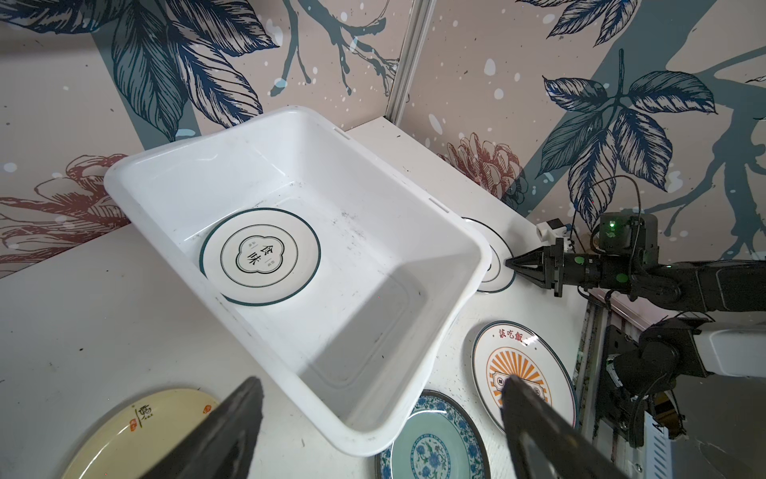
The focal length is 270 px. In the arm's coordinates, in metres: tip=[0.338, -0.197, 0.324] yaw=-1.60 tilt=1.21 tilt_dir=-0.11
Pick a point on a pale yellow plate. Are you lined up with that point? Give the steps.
Pale yellow plate: at (139, 434)
Going straight down, the gripper lands at: (332, 449)
Offset right in the picture ≈ -0.199 m
Offset up in the picture ≈ 0.021 m
Picture right, in the arm's axes = (cos(yaw), sin(yaw)) = (cos(-1.60), sin(-1.60)) = (-0.029, -1.000)
Picture up, in the arm's axes = (-sin(yaw), cos(yaw)) = (1.000, -0.029)
Move = offset right × picture right + offset up × picture up = -0.199 × (-0.029, -1.000) + 0.021 × (1.000, -0.029) = (0.027, 0.198) m
New position = tip + move = (0.338, -0.197) + (0.027, 0.198) = (0.365, 0.001) m
Length of the move = √(0.027² + 0.198²) = 0.200 m
Lined up (within 0.02 m)? 0.200 ≥ 0.02, so no
